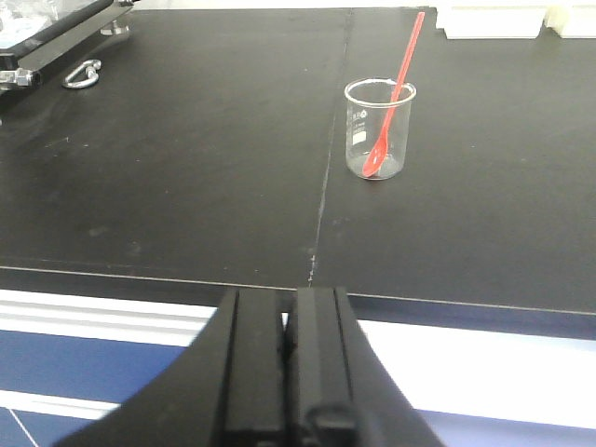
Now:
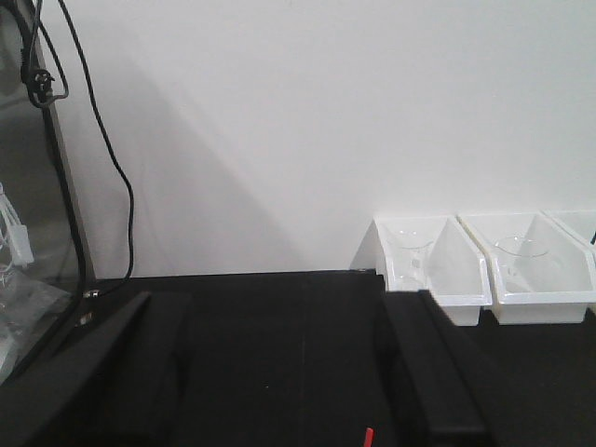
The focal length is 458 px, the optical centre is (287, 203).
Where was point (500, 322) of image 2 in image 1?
[562, 36]
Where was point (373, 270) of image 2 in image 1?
[426, 6]
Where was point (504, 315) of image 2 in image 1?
[568, 25]
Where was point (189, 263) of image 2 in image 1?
out of view
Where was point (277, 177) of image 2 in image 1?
out of view
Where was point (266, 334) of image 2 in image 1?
[306, 43]
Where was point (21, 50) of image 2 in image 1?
out of view
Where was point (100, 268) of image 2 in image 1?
out of view
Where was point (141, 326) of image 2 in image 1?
on the gripper
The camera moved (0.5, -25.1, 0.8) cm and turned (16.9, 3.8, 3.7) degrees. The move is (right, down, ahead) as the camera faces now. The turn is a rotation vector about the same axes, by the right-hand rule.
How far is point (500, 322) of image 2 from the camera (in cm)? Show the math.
Same point in image 1: (562, 36)
Lens distortion: small
Corrected for the turn = (562, 36) rotated by (-16.9, -3.8, -3.7) degrees = (501, 166)
Parallax in y = 166 - 322 = -156 px
Pixels from centre = 166 - 203 = -37 px
Depth = (focal length * move down - pixels from centre * move ahead) / parallax = (458 * (-25.1) - (-37) * 0.8) / (-156) = (-11495.8 - (-29.6)) / (-156) = -11466.2 / (-156) = 73.5 cm
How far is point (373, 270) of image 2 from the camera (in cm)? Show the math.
Same point in image 1: (426, 6)
Lens distortion: small
Corrected for the turn = (426, 6) rotated by (-16.9, -3.8, -3.7) degrees = (376, 147)
Parallax in y = 147 - 270 = -123 px
Pixels from centre = 147 - 203 = -56 px
Depth = (focal length * move down - pixels from centre * move ahead) / parallax = (458 * (-25.1) - (-56) * 0.8) / (-123) = (-11495.8 - (-44.8)) / (-123) = -11451 / (-123) = 93.1 cm
